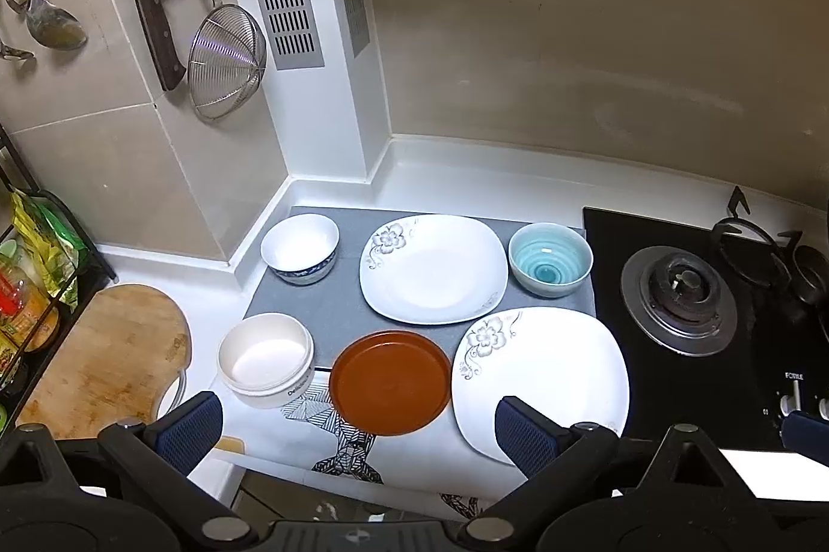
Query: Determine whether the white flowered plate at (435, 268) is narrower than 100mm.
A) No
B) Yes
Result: A
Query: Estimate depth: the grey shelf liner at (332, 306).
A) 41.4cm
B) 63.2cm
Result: B
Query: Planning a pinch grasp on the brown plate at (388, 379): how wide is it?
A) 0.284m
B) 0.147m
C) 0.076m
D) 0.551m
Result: B
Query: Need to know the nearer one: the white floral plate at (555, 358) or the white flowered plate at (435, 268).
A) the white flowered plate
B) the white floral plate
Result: B
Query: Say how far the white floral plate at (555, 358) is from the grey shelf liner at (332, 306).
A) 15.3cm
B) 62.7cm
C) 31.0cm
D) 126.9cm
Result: C
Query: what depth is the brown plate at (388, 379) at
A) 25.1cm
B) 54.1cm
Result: B
